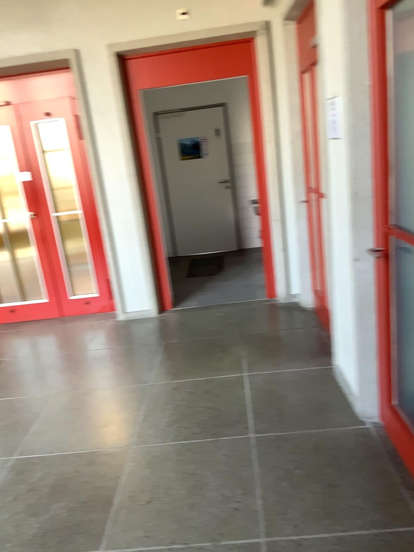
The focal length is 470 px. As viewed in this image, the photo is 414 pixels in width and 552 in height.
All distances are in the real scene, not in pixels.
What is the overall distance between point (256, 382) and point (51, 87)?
321 centimetres

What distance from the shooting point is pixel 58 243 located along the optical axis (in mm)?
4699

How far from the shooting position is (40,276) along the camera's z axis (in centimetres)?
480

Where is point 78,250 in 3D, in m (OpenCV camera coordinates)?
(-1.30, -0.26, 4.71)

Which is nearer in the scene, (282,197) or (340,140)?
(340,140)

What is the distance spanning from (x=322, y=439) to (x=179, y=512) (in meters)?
0.83

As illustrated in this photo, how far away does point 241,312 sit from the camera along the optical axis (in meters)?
4.38

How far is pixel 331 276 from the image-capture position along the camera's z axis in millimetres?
3108

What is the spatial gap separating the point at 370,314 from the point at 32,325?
3.50m

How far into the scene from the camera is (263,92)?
401cm

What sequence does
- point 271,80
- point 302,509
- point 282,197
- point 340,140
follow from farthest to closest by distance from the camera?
point 282,197 → point 271,80 → point 340,140 → point 302,509

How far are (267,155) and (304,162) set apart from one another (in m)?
0.40

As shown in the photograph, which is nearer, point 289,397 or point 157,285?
point 289,397

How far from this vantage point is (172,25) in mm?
3852

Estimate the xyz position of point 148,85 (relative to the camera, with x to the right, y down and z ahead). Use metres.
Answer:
(-0.51, -1.68, 4.08)

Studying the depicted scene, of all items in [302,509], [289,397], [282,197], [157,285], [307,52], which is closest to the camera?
[302,509]

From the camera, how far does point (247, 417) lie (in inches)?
107

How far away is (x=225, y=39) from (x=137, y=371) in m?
2.83

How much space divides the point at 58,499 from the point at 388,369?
5.70 ft

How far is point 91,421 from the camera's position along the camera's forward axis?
288 cm

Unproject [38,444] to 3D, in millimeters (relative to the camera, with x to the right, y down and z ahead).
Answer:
(-978, 976, 2721)

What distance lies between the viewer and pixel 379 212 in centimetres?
207

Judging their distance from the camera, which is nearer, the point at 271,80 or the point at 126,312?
the point at 271,80
